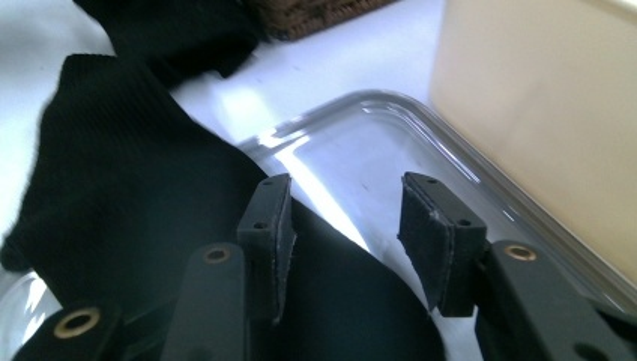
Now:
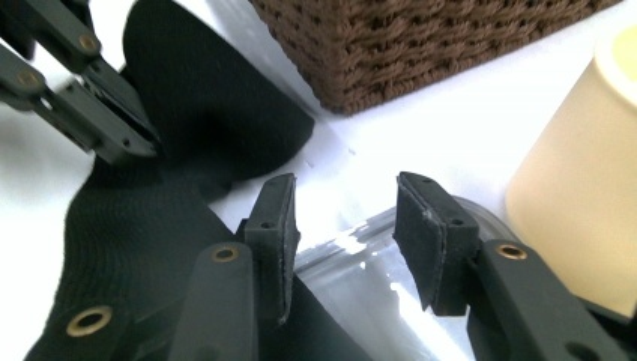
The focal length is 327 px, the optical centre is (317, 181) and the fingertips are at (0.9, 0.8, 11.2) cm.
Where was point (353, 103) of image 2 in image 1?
[296, 26]
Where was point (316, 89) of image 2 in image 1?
[262, 17]
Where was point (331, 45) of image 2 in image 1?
out of view
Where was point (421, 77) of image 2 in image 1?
[358, 3]
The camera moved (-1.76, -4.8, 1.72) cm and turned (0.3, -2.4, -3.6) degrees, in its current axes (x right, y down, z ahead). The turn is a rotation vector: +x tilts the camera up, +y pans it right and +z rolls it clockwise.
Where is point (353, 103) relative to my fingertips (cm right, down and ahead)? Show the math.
Match in image 1: (296, 26)
Lens distortion: small
Corrected for the turn = (296, 26) rotated by (-0.3, 2.4, 3.6) degrees = (319, 28)
Disparity in y = 28 - 103 = -75 px
Pixels from centre = 28 - 181 = -153 px
Depth = (focal length * move down - pixels from centre * move ahead) / disparity = (327 * (-4.8) - (-153) * 1.72) / (-75) = (-1569.6 - (-263.16)) / (-75) = -1306.44 / (-75) = 17.4 cm
Right of the camera = (x - centre x) * depth / focal length = (353 - 317) * 17.4 / 327 = 1.9 cm
Down from the camera = (y - centre y) * depth / focal length = (103 - 181) * 17.4 / 327 = -4.2 cm
Offset = (right, down, depth) - fingertips = (1.9, -4.2, 17.4) - (0.9, 0.8, 11.2) = (1.0, -5.0, 6.2) cm
Between the fingers? no
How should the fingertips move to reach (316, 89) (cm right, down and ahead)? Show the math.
Match in image 1: (262, 17)
Lens distortion: small
Corrected for the turn = (262, 17) rotated by (-0.3, 2.4, 3.6) degrees = (286, 17)
Disparity in y = 17 - 89 = -72 px
Pixels from centre = 17 - 181 = -164 px
Depth = (focal length * move down - pixels from centre * move ahead) / disparity = (327 * (-4.8) - (-164) * 1.72) / (-72) = (-1569.6 - (-282.08)) / (-72) = -1287.52 / (-72) = 17.9 cm
Right of the camera = (x - centre x) * depth / focal length = (316 - 317) * 17.9 / 327 = -0.1 cm
Down from the camera = (y - centre y) * depth / focal length = (89 - 181) * 17.9 / 327 = -5.0 cm
Offset = (right, down, depth) - fingertips = (-0.1, -5.0, 17.9) - (0.9, 0.8, 11.2) = (-1.0, -5.8, 6.7) cm
Between the fingers? no
